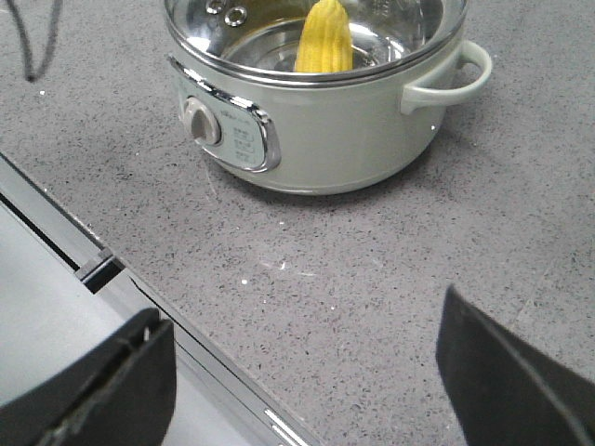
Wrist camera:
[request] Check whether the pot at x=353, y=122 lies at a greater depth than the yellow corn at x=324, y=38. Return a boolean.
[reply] False
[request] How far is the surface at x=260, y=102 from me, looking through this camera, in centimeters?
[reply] 31.1 centimeters.
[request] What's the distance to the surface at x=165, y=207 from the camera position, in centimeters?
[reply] 41.3 centimeters.
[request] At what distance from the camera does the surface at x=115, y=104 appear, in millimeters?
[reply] 497 millimeters.
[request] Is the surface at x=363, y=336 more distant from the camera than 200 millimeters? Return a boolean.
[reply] True
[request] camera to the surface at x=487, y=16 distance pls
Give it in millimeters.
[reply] 568 millimeters.
